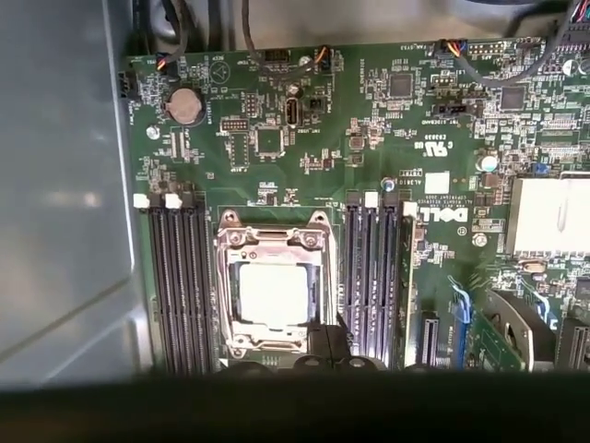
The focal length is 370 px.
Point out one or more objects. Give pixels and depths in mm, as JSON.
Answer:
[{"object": "cpu cover", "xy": [274, 242], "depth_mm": 220}]

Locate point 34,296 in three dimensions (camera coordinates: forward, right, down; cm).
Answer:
(16.2, -11.8, 3.2)

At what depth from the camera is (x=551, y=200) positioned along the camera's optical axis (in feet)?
0.636

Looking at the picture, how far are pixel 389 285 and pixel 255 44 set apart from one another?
164mm

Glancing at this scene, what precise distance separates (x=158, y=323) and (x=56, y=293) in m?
0.086

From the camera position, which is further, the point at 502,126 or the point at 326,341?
the point at 502,126

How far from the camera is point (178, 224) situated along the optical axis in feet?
0.757

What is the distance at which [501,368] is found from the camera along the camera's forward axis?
0.167 metres

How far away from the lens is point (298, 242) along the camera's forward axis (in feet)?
0.721

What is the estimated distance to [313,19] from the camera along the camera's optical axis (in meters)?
0.207

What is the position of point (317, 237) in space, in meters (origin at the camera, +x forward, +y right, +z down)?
(0.219, 0.013, 0.007)

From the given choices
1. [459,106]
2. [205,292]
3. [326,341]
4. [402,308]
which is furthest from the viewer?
[205,292]

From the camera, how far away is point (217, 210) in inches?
8.97

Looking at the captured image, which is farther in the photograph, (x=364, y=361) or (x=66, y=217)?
(x=66, y=217)

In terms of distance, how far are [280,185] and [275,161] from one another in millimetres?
15

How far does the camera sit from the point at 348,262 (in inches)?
8.75

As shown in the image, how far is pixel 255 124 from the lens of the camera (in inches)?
8.38

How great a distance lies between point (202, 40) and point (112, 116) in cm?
7.1
